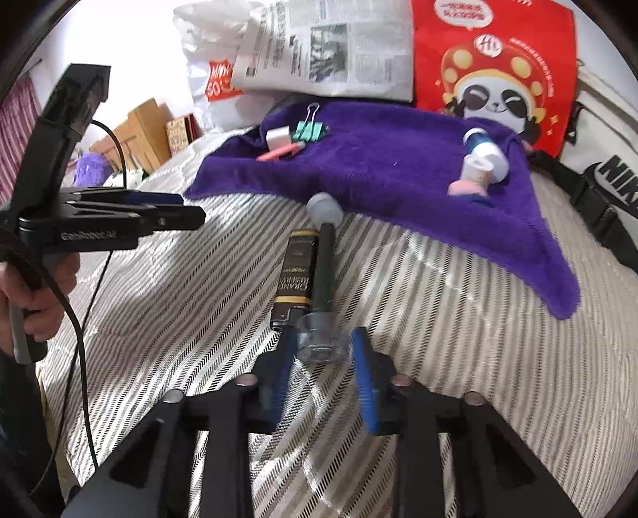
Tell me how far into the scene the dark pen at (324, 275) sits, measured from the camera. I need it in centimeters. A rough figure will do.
approximately 14 centimetres
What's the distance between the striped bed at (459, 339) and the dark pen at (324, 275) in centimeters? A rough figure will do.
approximately 9 centimetres
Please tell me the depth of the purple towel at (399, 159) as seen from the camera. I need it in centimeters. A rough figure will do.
approximately 24 centimetres
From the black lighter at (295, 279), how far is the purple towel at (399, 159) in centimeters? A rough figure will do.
approximately 18 centimetres
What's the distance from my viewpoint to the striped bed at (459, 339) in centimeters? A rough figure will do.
approximately 12 centimetres
